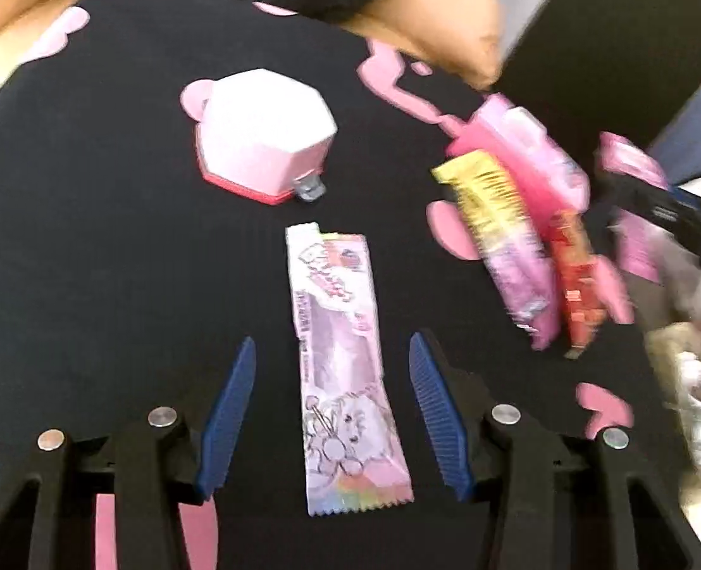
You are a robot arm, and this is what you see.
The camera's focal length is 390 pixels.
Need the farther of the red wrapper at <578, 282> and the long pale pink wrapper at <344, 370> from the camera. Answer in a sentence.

Of the red wrapper at <578, 282> and the long pale pink wrapper at <344, 370>, the more remote from the camera is the red wrapper.

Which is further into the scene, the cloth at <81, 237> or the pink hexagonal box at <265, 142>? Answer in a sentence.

Of the cloth at <81, 237> and the pink hexagonal box at <265, 142>, the one sitting further away is the pink hexagonal box.

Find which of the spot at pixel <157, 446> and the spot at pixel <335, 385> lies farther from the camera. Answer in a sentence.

In this photo, of the spot at pixel <157, 446> and the spot at pixel <335, 385>, the more distant one is the spot at pixel <335, 385>.

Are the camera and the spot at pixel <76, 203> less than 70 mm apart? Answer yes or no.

No.

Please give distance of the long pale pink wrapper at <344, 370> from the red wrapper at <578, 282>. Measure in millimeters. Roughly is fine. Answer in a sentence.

As the crow flies, the long pale pink wrapper at <344, 370> to the red wrapper at <578, 282> is 165 mm.

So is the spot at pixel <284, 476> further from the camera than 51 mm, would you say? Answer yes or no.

Yes.

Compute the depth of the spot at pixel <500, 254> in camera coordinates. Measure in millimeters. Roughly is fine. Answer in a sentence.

From the viewpoint of this photo, the spot at pixel <500, 254> is 224 mm away.

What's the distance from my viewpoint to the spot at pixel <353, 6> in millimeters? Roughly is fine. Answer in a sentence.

The camera's distance to the spot at pixel <353, 6> comes out to 385 mm.

